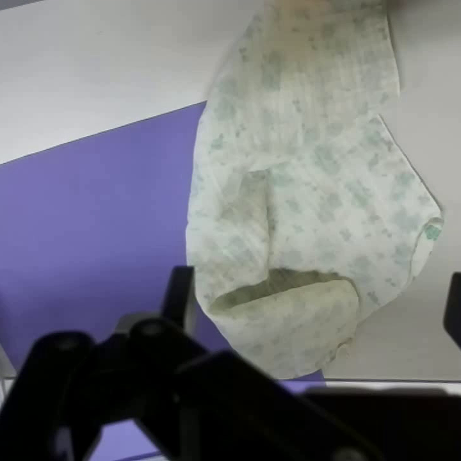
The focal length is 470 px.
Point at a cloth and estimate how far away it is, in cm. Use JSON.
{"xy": [314, 210], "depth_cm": 37.4}
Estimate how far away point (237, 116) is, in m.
0.304
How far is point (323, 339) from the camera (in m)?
0.398
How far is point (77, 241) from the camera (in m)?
0.379
